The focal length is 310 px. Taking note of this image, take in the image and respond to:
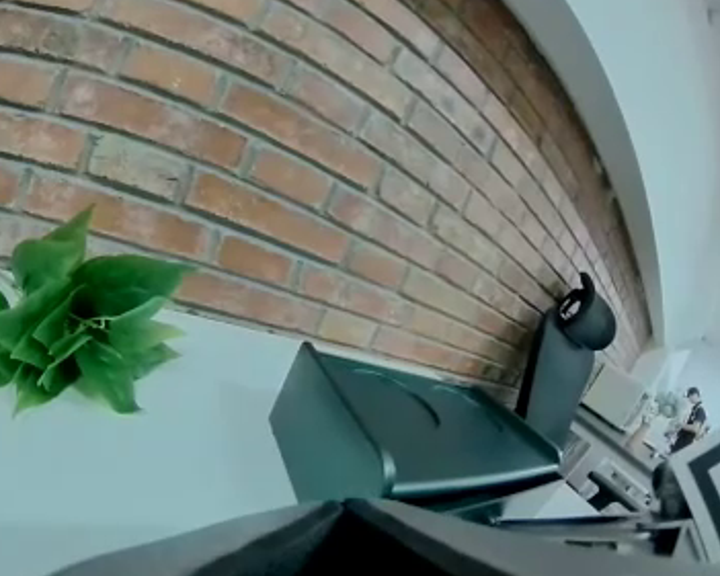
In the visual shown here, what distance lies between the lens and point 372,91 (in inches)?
16.39

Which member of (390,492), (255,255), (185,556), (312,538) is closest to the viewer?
(185,556)

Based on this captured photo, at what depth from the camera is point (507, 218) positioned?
0.628 m

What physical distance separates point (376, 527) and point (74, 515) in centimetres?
15.1

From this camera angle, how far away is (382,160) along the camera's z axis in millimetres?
457

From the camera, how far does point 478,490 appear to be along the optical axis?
16.1 centimetres

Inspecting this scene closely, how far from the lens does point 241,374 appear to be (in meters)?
0.295

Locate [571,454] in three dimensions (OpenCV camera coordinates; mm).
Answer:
(1465, 1061, 1677)

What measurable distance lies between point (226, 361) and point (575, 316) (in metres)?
0.792

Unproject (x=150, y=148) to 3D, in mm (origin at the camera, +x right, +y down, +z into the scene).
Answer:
(-233, -169, 309)

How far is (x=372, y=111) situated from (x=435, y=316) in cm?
38.2

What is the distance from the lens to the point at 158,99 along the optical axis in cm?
29.7

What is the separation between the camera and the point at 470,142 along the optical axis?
1.718ft

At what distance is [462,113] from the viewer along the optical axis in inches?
19.60

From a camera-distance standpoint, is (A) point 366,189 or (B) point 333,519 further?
(A) point 366,189

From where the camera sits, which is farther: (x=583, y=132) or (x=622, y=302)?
(x=622, y=302)

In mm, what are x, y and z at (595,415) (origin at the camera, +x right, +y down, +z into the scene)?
(1232, 598, 1290)

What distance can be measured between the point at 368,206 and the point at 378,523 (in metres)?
0.437

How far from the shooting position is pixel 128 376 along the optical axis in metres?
0.182

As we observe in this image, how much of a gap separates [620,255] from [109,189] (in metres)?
1.461

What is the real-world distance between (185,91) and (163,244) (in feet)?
0.600

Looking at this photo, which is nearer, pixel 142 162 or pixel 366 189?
pixel 142 162

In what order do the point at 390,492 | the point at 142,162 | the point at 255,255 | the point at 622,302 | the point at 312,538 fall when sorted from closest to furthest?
the point at 312,538 < the point at 390,492 < the point at 142,162 < the point at 255,255 < the point at 622,302
